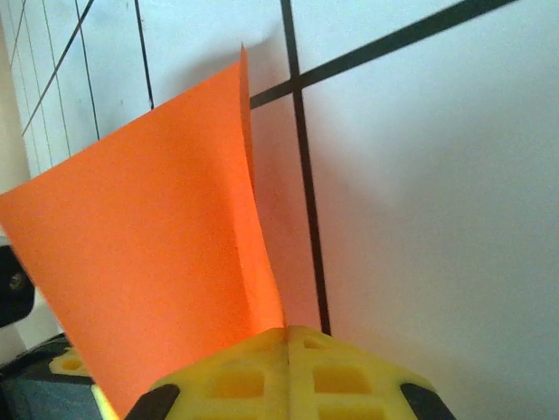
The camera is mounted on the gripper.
distance from the spot at pixel 54,253 to the paper plane seen at 154,248?
A. 38 mm
B. 12 mm
C. 18 mm
D. 26 mm
A
I'd like to know the distance between the spot at pixel 400,157 and the spot at pixel 320,60.
A. 16 mm
B. 34 mm
C. 50 mm
D. 23 mm
B
Give an estimate of the distance between the spot at pixel 544,268 and the spot at pixel 115,291.
A. 124 mm
B. 85 mm
A
How far do you reckon the spot at pixel 421,16 is from the spot at pixel 374,154?
A. 18 mm
B. 79 mm
C. 30 mm
D. 48 mm
C
Need depth of the spot at pixel 320,60 from the camera.
A. 28 mm
B. 93 mm
C. 51 mm
D. 16 mm
B
